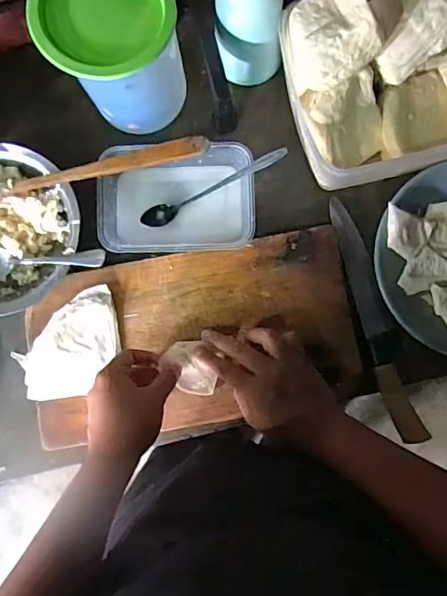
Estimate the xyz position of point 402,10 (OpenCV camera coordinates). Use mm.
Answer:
(171, -274, 471)

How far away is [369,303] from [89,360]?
0.32 meters

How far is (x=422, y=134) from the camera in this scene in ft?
1.69

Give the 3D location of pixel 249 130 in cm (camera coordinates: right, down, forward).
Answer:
(3.2, -20.1, 59.0)

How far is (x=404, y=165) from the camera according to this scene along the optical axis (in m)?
0.51

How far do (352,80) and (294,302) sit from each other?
0.759ft

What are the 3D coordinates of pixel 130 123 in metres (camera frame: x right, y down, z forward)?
(-0.103, -0.194, 0.548)

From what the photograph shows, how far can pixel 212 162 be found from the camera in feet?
1.85

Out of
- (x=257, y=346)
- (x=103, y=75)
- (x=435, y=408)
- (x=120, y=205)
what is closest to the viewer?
(x=103, y=75)

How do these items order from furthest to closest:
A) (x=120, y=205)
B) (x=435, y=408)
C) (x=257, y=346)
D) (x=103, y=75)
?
(x=435, y=408)
(x=120, y=205)
(x=257, y=346)
(x=103, y=75)

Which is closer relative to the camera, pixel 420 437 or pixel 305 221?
pixel 420 437

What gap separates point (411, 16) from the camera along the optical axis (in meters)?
0.47

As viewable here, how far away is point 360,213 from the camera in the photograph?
549 mm

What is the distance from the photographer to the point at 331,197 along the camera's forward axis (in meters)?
0.56

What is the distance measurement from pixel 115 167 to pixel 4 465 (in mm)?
357

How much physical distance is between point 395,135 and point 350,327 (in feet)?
0.68

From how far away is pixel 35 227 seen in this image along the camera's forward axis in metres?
0.55

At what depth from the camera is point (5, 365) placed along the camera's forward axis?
1.846 feet

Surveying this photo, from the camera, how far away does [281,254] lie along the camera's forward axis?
0.54 metres

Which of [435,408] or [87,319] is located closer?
[87,319]

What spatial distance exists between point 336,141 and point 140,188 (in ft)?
0.74

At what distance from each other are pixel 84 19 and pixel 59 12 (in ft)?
0.07

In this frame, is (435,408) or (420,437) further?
(435,408)
